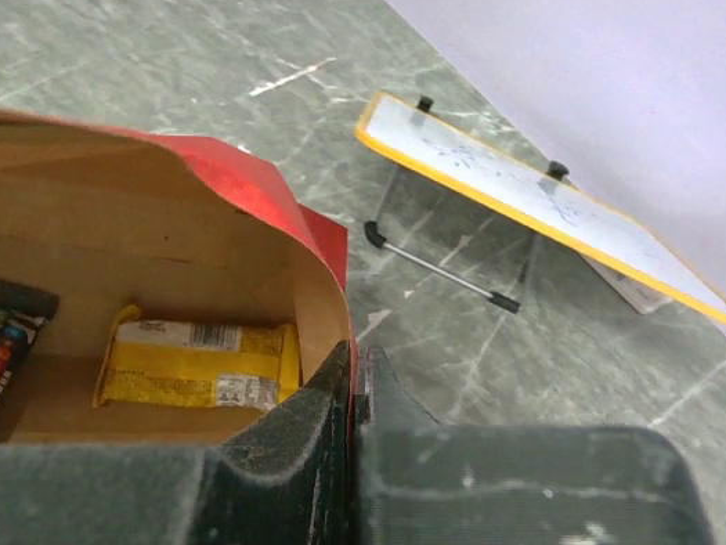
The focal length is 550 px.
<question>Pick the farther one: point (654, 4) or point (335, 26).</question>
<answer>Point (335, 26).</answer>
<question>How far does the camera sit from point (469, 393)? [inches]</question>
<answer>About 16.7 inches.</answer>
<question>depth from camera for point (636, 129)
[inches]</question>
<answer>About 19.7 inches.</answer>
<question>what is distance of point (58, 90) to the camera
[inches]</question>
<answer>About 17.0 inches.</answer>
<question>At what distance from the camera does point (557, 365) appear? [inches]</question>
<answer>About 18.2 inches.</answer>
<question>distance from point (58, 90) to point (430, 259)? [inches]</question>
<answer>About 12.8 inches.</answer>
<question>Where along the depth axis is point (430, 259), counting from the camera? [inches]</question>
<answer>About 18.5 inches.</answer>
